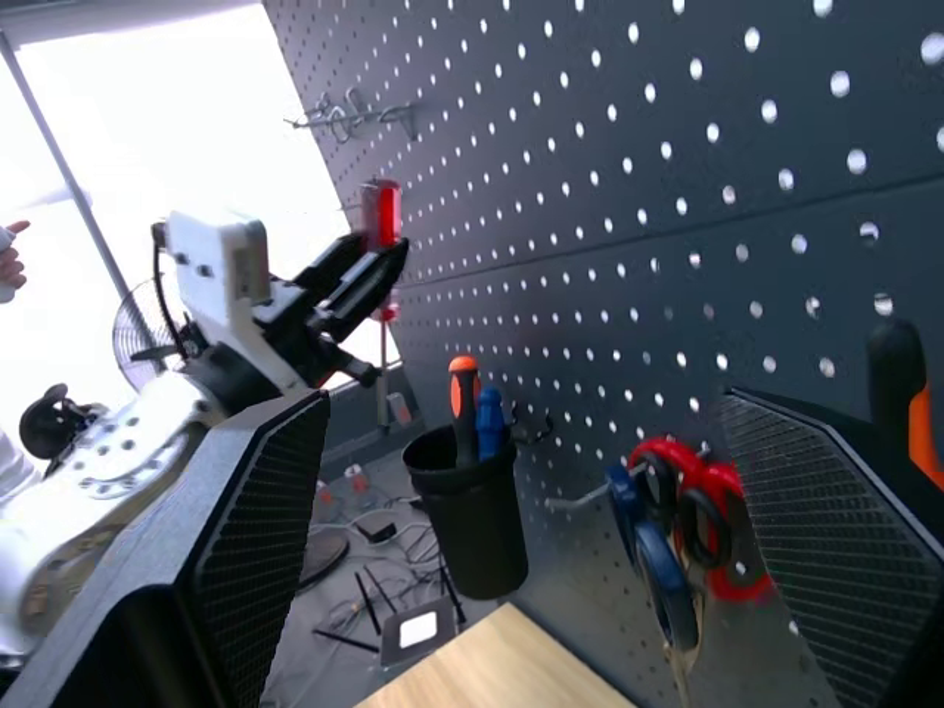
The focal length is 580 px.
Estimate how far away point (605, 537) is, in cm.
41.0
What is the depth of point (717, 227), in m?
0.225
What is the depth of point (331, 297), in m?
0.332
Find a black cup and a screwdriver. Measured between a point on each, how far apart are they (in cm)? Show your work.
Black cup: at (469, 500), depth ≈ 39.7 cm
Screwdriver: at (463, 369), depth ≈ 41.7 cm
Difference across the image ≈ 8.9 cm
Depth difference = 41.7 − 39.7 = 2.0 cm
Straight-line distance = √(difference across the image² + depth difference²) = √(8.9² + 2.0²) = 9.1 cm
